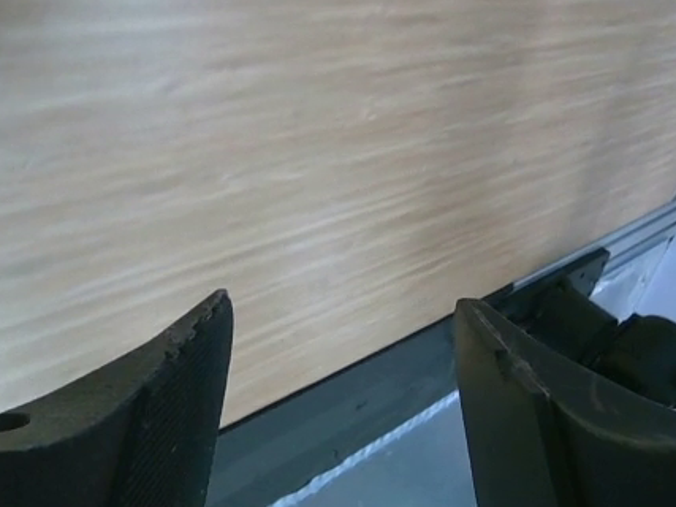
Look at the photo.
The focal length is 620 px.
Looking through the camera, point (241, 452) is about 39 centimetres away.
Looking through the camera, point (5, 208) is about 21 centimetres away.
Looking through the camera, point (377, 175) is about 33 centimetres away.
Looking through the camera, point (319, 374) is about 40 centimetres away.
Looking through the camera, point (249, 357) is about 35 centimetres away.
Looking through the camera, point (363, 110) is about 29 centimetres away.
